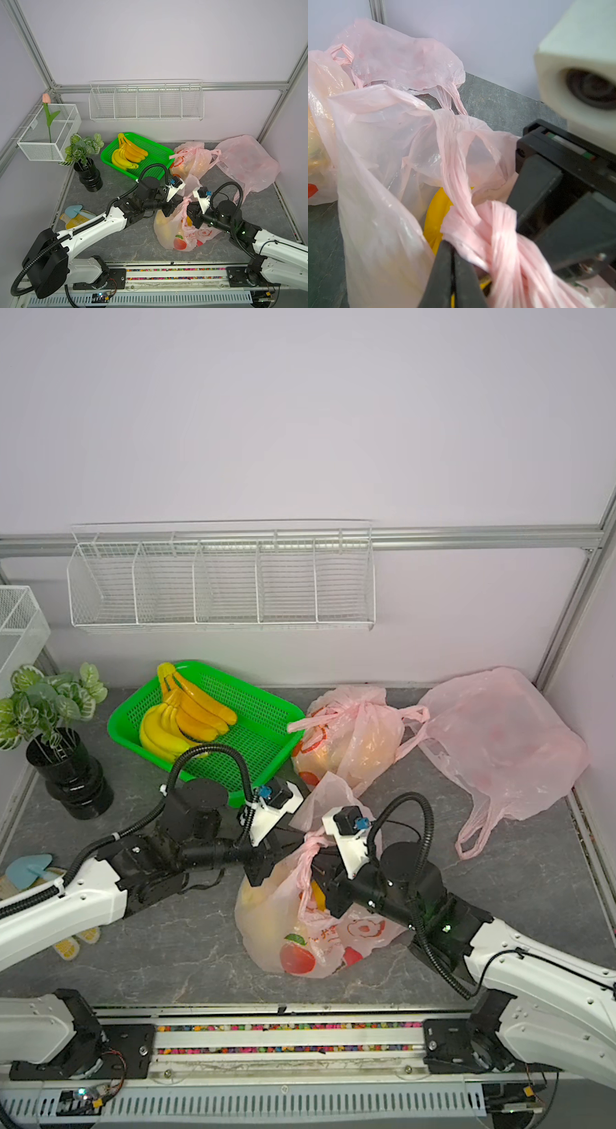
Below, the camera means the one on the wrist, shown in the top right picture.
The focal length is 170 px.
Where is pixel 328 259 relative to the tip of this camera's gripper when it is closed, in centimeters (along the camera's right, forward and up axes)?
(-18.0, 13.3, -8.9)

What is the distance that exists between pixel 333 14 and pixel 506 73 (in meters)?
0.55

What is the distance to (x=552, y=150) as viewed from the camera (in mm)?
104

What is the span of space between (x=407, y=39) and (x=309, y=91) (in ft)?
1.60

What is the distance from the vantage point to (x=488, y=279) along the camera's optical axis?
7.4 cm

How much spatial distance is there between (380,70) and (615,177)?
1.659ft

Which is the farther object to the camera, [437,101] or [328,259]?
[437,101]

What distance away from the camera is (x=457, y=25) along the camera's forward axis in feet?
1.80

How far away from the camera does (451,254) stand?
0.08m

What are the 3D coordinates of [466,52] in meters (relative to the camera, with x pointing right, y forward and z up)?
(0.014, 0.585, 0.323)

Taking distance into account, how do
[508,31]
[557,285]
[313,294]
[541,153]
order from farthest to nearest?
[508,31] > [313,294] > [541,153] > [557,285]

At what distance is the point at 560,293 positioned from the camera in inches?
2.79

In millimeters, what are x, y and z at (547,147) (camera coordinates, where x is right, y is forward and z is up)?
(49, 106, 4)

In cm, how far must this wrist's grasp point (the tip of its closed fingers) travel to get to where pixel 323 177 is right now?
23.2

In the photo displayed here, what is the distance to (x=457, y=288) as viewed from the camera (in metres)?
0.07

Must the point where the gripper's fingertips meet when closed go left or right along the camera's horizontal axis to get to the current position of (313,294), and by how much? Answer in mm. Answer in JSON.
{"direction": "left", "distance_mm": 181}

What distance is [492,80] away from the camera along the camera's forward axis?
1.980 feet

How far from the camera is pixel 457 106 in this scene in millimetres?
445

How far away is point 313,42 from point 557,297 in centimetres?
68.7

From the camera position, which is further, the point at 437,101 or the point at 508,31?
the point at 508,31

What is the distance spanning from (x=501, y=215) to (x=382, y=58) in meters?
0.55

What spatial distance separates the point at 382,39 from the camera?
20.93 inches

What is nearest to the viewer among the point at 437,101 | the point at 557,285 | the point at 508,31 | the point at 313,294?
the point at 557,285

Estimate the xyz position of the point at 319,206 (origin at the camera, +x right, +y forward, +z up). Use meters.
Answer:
(-0.231, 0.262, -0.079)

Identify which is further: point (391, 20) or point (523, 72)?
point (391, 20)

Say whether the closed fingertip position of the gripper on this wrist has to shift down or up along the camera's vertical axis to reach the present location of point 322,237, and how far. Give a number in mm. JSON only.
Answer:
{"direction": "down", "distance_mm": 66}

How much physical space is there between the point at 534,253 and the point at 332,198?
280 millimetres
